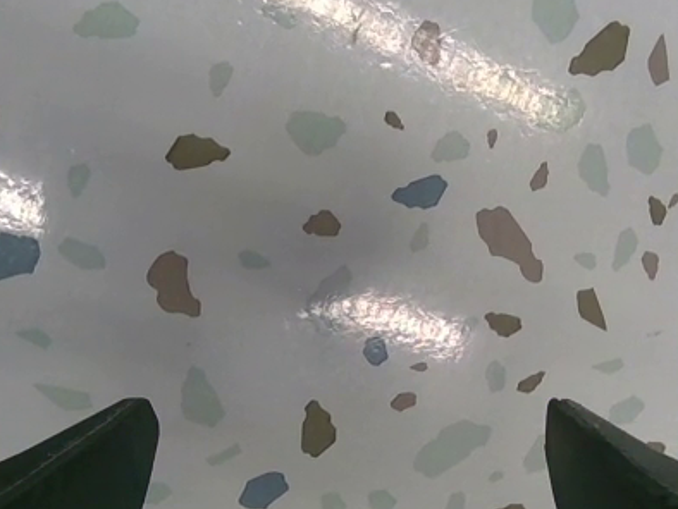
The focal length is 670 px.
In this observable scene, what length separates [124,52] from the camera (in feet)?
0.54

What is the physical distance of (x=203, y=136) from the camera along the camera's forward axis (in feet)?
0.57

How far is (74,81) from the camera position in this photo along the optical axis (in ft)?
0.54

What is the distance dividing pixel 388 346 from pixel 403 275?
23 millimetres

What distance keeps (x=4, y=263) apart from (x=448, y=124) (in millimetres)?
121

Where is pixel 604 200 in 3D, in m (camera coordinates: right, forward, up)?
(0.082, 0.203, 0.017)

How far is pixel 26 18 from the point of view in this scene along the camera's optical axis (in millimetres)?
160

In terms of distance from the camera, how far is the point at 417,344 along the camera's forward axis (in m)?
0.20

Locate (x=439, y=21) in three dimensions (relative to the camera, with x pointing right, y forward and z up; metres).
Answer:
(0.027, 0.178, 0.061)

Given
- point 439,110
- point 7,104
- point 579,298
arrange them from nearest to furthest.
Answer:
point 7,104 < point 439,110 < point 579,298

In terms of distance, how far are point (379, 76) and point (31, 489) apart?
128 millimetres

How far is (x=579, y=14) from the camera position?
0.18 metres

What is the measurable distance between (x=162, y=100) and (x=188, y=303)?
5.3 cm

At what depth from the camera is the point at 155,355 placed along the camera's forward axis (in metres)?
0.19

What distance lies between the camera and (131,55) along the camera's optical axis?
0.17 meters

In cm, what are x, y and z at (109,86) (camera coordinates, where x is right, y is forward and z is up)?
(-5.5, 16.7, 4.0)

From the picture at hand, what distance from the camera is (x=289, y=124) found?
0.18m

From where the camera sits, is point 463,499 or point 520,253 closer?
point 520,253

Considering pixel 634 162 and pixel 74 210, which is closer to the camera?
pixel 74 210

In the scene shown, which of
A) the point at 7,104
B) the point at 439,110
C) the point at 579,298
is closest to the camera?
the point at 7,104

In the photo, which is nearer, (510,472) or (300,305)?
(300,305)

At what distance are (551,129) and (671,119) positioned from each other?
1.60 inches

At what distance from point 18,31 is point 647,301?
19.6 centimetres
